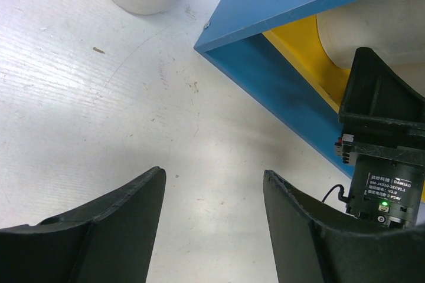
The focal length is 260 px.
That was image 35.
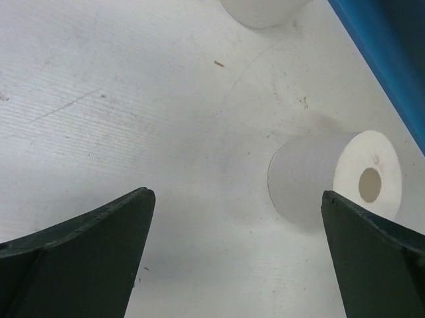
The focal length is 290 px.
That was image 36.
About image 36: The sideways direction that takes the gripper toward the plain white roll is right.
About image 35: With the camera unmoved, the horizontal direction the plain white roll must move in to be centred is left.
